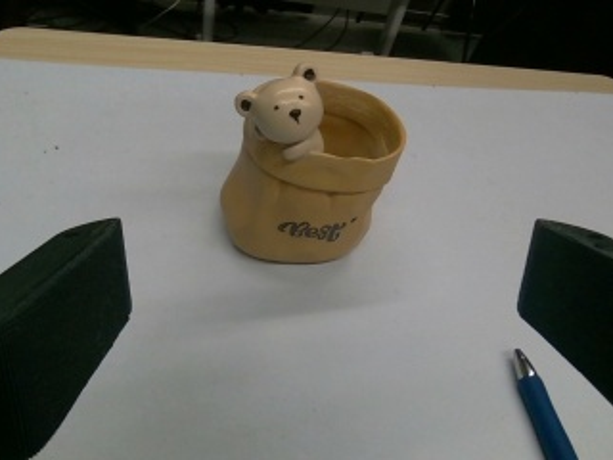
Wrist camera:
the spot at pixel (548,432) camera distance - 19.5 centimeters
depth reading for the spot at pixel (205,391) - 17.9 centimeters
distance camera to the spot at pixel (567,181) - 36.5 centimeters
distance camera to the spot at pixel (322,336) - 21.1 centimeters
the spot at pixel (353,110)/the spot at pixel (428,420) closer to camera - The spot at pixel (428,420)
distance from camera to the spot at pixel (340,110) - 23.2 centimeters
